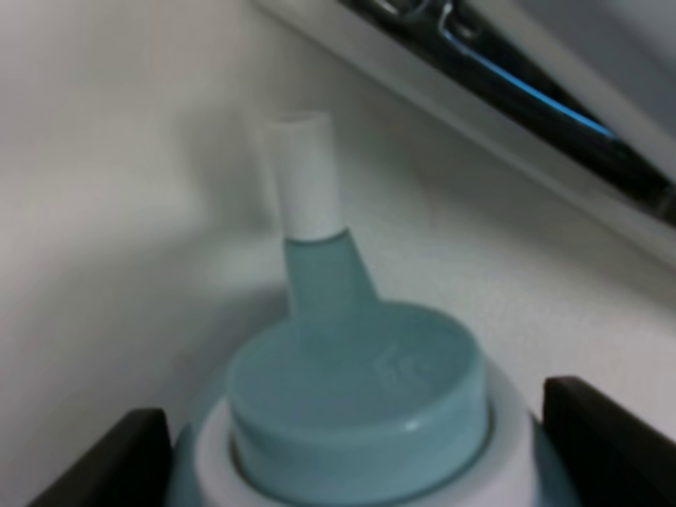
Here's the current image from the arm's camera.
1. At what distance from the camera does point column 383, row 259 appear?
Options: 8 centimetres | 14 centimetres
14 centimetres
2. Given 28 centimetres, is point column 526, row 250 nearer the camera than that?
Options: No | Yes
Yes
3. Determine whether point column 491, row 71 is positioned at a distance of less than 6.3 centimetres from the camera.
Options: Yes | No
No
